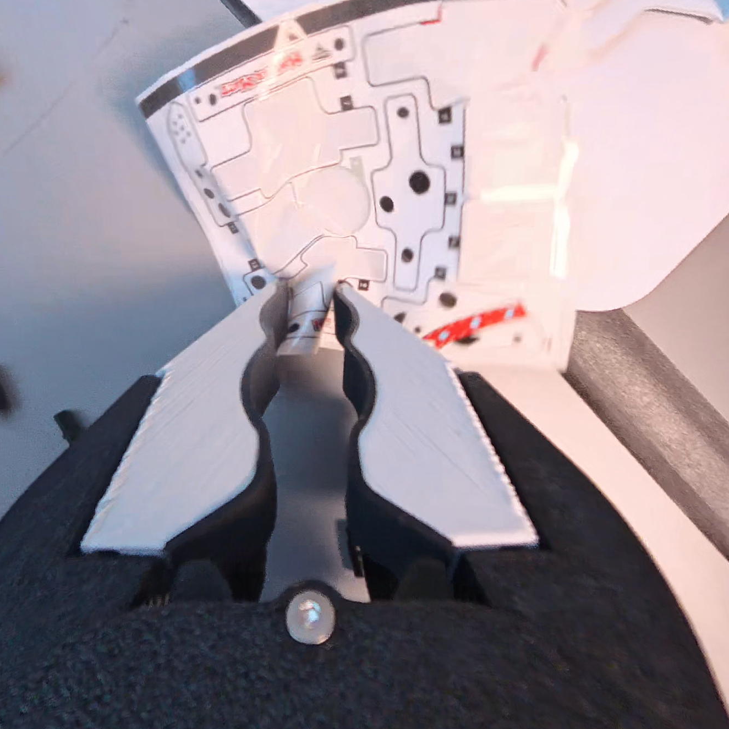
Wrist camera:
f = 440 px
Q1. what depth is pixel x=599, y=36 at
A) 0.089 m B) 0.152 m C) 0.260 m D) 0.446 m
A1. B) 0.152 m

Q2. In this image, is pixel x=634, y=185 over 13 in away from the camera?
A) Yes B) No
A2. B) No

